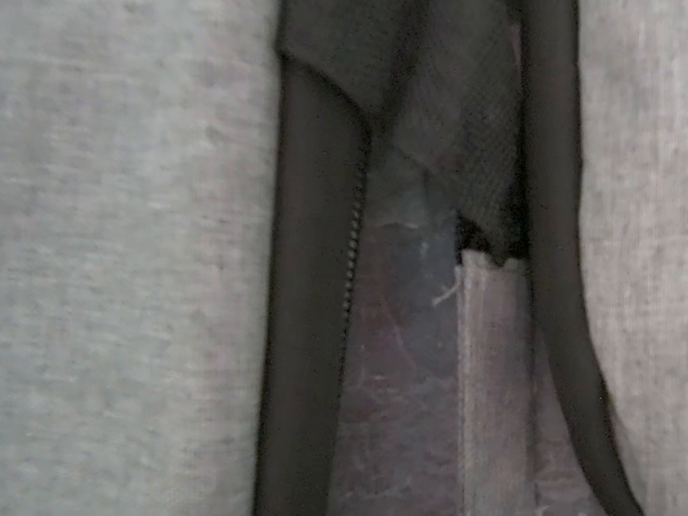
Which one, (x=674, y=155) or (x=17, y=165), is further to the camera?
(x=17, y=165)

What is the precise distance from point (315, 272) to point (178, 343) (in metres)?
0.020

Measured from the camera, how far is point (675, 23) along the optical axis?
73 millimetres

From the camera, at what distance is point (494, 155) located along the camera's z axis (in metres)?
0.085

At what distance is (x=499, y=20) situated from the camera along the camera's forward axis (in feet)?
0.280

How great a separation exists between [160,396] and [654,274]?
7.2 centimetres

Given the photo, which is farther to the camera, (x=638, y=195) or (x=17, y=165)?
(x=17, y=165)

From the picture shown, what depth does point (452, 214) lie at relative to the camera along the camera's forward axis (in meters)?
0.106

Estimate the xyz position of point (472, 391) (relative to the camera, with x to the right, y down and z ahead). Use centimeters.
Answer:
(2.1, 2.1, 8.5)

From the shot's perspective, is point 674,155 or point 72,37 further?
point 72,37

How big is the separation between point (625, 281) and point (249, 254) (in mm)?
55

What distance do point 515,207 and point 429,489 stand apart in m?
0.054

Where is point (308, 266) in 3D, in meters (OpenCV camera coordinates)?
(-0.004, 0.001, 0.083)

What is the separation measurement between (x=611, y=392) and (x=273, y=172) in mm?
59

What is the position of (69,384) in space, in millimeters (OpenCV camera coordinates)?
(-37, 17, 87)

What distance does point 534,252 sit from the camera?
8.3 centimetres

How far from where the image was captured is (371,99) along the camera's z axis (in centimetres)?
8.4

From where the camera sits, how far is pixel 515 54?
0.094m

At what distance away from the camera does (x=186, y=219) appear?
82 millimetres

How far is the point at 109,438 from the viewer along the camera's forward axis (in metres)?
0.083
